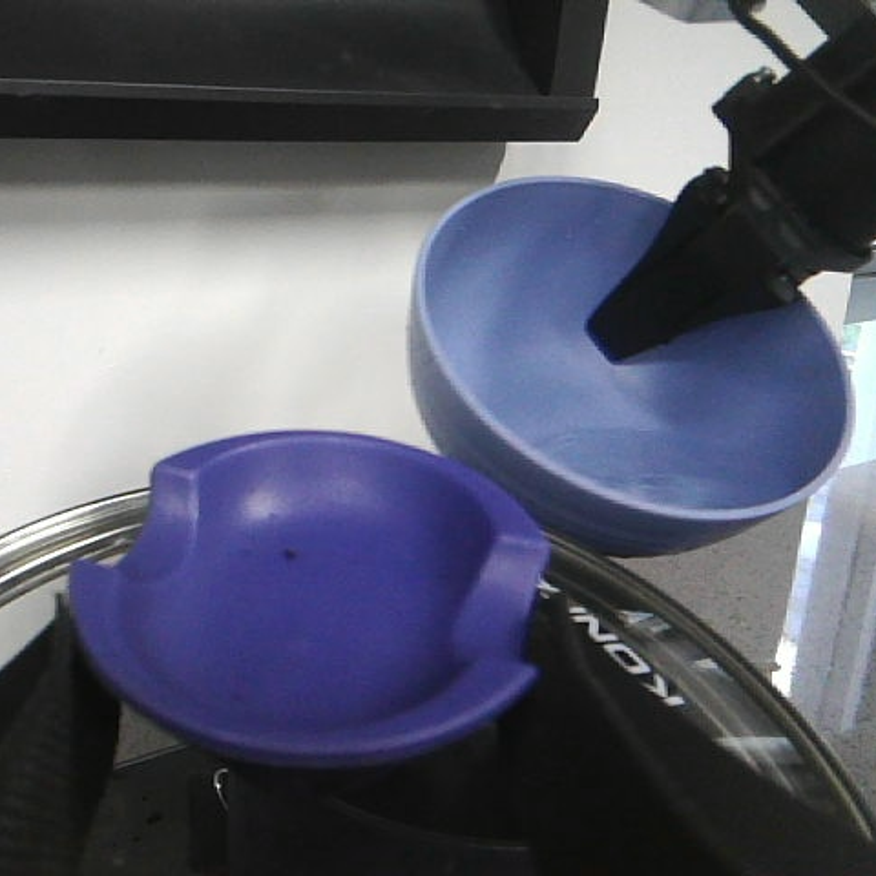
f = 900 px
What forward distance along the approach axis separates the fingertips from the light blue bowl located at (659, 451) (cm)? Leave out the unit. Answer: 20.6
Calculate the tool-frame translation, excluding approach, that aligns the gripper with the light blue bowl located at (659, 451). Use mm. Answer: 129 right, 62 down
